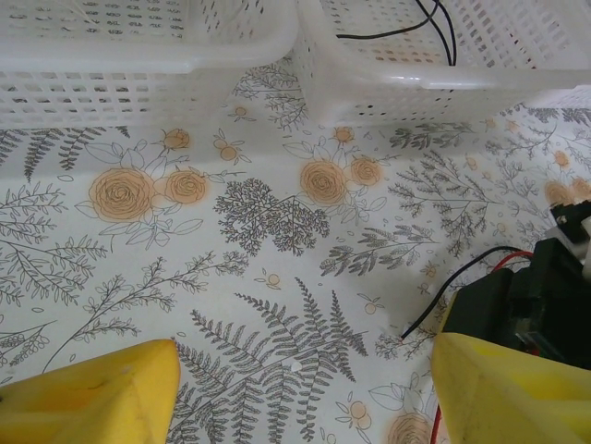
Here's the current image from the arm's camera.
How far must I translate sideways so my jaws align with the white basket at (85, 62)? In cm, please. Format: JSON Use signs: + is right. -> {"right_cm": -9.2}
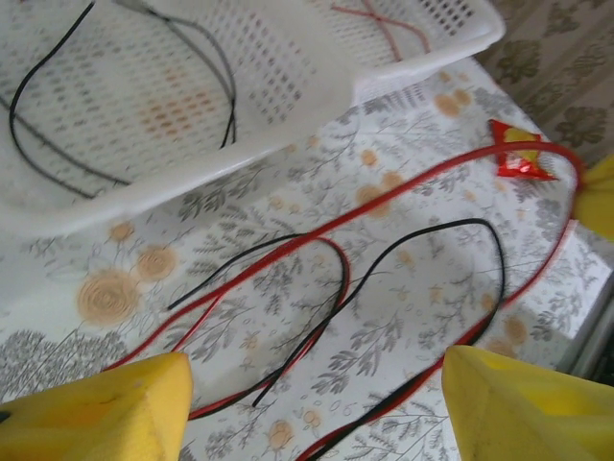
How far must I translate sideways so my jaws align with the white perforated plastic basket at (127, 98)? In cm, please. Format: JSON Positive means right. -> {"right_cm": -17.1}
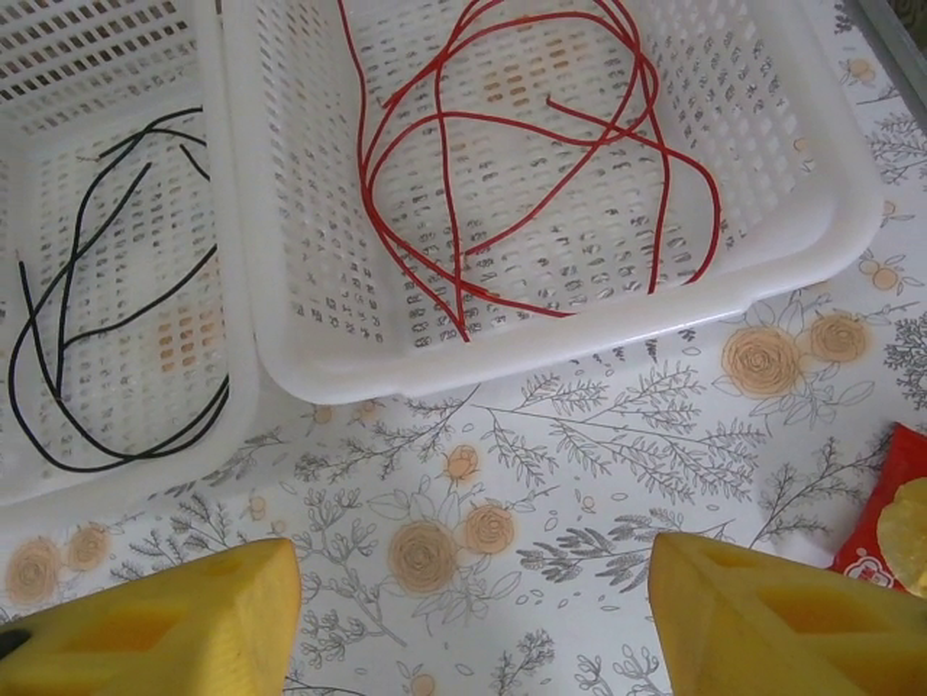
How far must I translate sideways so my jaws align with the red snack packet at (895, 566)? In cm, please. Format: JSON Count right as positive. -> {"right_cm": 19.2}
